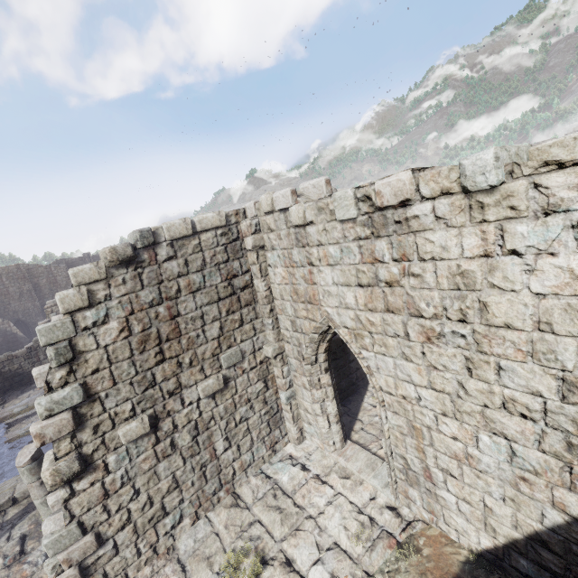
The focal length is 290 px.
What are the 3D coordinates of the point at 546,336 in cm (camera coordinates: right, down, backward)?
(283, 52, -317)

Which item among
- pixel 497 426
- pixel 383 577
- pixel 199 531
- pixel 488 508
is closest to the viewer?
pixel 497 426

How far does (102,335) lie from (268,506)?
5455mm

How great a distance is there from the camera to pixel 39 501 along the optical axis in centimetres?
755

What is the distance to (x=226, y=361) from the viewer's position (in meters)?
7.17

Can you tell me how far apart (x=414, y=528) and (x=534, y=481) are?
2966 millimetres

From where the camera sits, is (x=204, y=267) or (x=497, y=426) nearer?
(x=497, y=426)

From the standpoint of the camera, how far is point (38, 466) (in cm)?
754

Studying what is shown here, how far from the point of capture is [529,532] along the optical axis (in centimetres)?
414

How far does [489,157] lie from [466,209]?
0.60 metres

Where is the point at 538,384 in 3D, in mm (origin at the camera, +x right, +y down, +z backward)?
(2947, 1124, -3410)

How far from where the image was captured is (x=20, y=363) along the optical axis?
64.1 ft

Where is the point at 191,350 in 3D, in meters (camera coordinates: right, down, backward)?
(-2.27, 1.43, -6.69)

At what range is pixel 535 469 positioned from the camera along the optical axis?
3.77m

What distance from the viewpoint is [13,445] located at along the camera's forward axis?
12.8 m

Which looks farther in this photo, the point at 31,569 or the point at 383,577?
the point at 31,569

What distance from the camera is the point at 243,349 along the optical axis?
749 centimetres

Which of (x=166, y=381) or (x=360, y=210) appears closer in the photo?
(x=360, y=210)

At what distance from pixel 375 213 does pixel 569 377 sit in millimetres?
3029

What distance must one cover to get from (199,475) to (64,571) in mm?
2686

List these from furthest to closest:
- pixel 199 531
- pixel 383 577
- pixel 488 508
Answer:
pixel 199 531 > pixel 383 577 > pixel 488 508

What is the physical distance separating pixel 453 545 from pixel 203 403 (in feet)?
18.6

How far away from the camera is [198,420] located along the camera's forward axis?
693 cm
